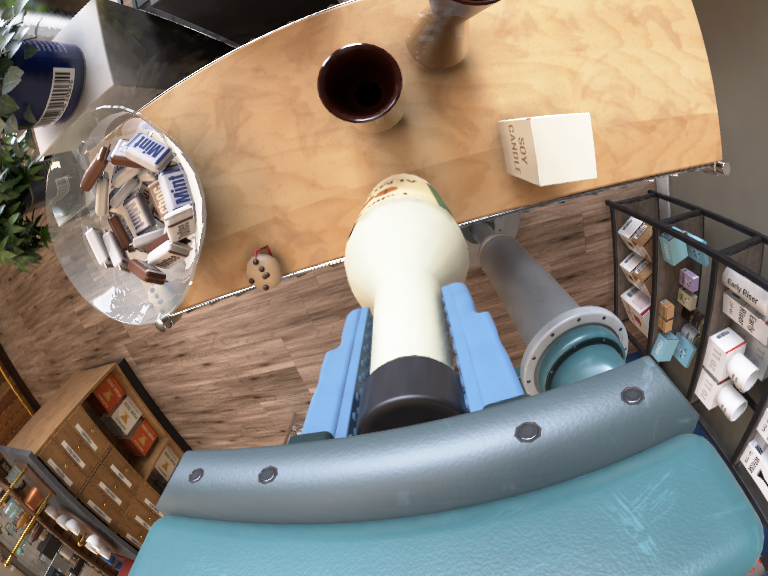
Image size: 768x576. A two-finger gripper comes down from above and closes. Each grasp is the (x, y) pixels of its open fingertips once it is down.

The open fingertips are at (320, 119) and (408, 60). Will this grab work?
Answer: Yes

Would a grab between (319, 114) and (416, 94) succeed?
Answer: Yes

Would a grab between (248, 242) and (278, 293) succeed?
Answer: Yes

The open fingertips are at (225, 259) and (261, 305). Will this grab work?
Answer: No

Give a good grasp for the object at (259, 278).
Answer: [[245, 249], [286, 287]]

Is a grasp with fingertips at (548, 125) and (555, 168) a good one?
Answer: No

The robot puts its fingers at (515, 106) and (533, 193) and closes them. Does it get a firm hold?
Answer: Yes

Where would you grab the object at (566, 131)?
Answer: [[543, 104], [560, 188]]

